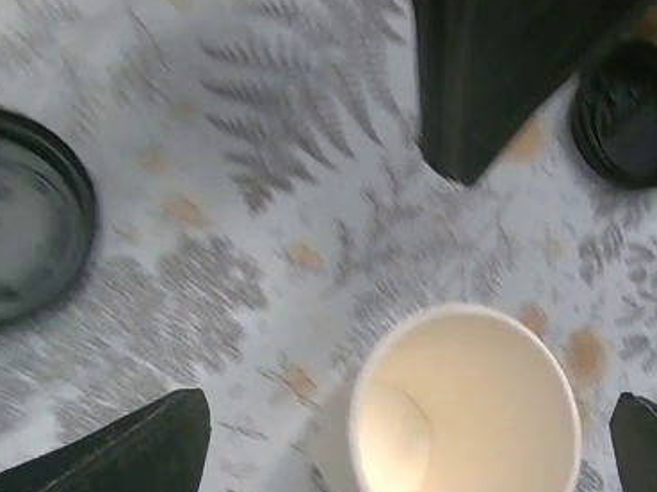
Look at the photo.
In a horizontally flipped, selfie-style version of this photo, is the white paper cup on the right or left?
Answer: left
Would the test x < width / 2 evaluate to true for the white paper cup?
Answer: no
